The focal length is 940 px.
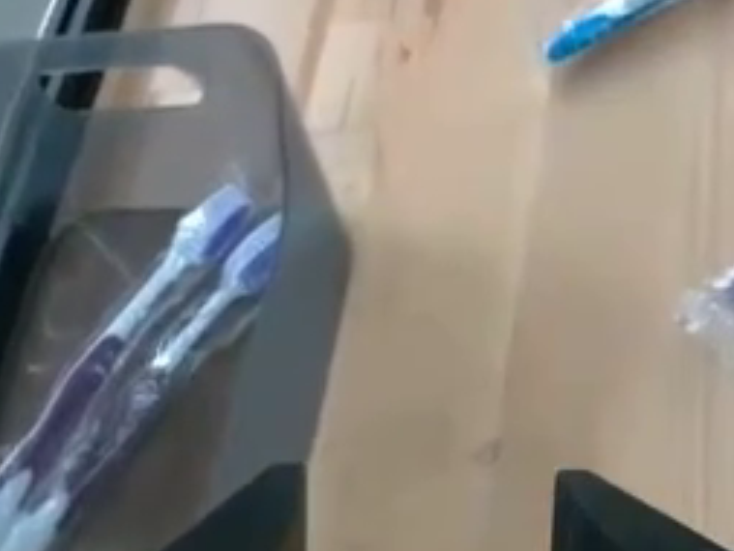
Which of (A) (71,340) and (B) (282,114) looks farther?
(A) (71,340)

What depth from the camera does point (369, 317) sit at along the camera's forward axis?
0.305 meters

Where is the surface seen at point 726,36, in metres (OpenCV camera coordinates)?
(0.117, -0.077, 0.315)

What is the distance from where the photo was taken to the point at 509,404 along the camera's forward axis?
0.904 ft

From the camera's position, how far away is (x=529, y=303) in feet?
0.951

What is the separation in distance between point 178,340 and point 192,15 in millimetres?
161

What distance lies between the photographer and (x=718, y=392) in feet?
0.847

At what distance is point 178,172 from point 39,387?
0.094 m

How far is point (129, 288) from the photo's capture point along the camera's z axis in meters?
0.321

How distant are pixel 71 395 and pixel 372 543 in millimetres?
107

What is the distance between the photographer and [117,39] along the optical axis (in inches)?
11.07

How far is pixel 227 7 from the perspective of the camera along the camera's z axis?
0.396 metres

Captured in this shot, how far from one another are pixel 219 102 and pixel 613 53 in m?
0.134

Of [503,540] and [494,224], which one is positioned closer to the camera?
[503,540]

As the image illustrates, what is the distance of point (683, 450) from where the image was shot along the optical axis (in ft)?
0.831

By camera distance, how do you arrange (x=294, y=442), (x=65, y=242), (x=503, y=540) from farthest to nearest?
(x=65, y=242), (x=294, y=442), (x=503, y=540)

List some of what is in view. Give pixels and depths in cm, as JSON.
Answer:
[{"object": "purple toothbrush", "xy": [100, 387], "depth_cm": 29.6}]

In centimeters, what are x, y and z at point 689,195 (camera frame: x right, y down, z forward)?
(9.8, -2.4, 29.1)
